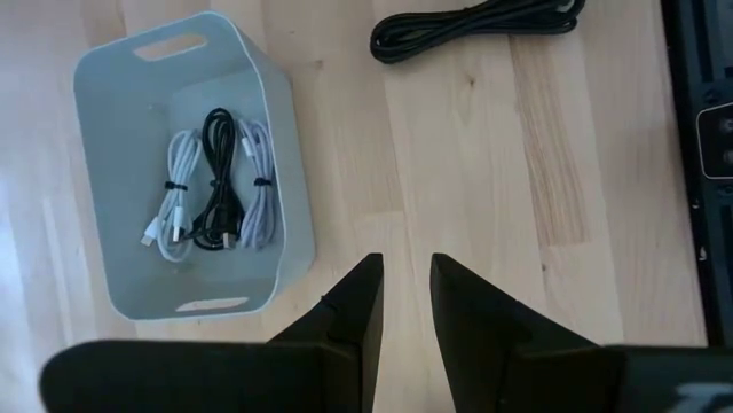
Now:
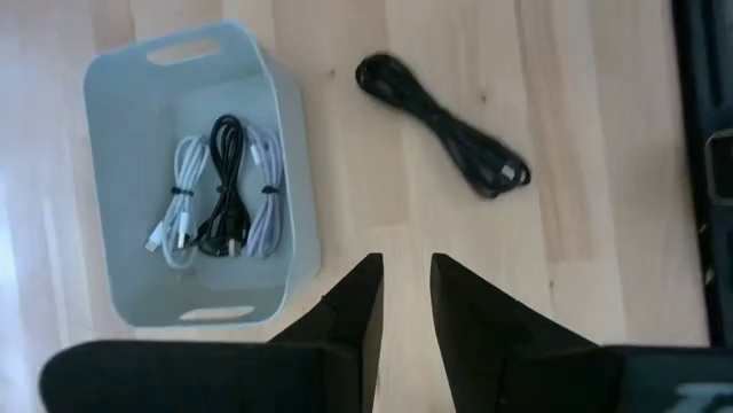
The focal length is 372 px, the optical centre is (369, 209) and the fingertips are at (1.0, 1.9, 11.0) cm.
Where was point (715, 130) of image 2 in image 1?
[705, 105]
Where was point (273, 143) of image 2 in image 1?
[263, 136]
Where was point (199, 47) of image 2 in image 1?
[187, 41]
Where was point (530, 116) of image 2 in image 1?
[519, 95]
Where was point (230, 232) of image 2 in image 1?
[224, 225]
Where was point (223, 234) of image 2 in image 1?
[218, 227]
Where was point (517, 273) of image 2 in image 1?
[510, 259]
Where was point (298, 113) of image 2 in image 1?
[287, 104]
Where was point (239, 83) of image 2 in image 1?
[229, 77]
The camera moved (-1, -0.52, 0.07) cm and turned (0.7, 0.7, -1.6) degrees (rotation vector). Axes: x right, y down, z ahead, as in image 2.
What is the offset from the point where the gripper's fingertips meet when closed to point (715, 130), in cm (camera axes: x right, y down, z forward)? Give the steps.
Match in image 1: (705, 105)
Lens distortion: small
With the camera's turn undone = (705, 105) rotated by (-0.7, -0.7, 1.6) degrees = (698, 120)
Shift in x = 698 − 715 = -17 px
Pixels from centre = 698 − 369 = 329 px
Depth = (focal length × move right − pixels from centre × move ahead) ÷ shift = (372 × (-1) − 329 × 0.07) ÷ (-17) = (-372 − 23.03) ÷ (-17) = -395.03 ÷ (-17) = 23.2 cm
Right of the camera ≈ 21.8 cm
Down from the camera ≈ -5.0 cm
Offset = (right, down, depth) − fingertips = (21.8, -5.0, 23.2) − (1.0, 1.9, 11.0) = (20.8, -6.9, 12.2) cm
Between the fingers? no
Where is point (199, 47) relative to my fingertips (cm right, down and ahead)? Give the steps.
Match in image 1: (187, 41)
Lens distortion: small, but the shift is too small to rely on once the turn is undone
Depth by eye ≈ 27.2 cm
Right of the camera ≈ -12.6 cm
Down from the camera ≈ -11.9 cm
Offset = (right, down, depth) − fingertips = (-12.6, -11.9, 27.2) − (1.0, 1.9, 11.0) = (-13.6, -13.8, 16.2) cm
Between the fingers? no
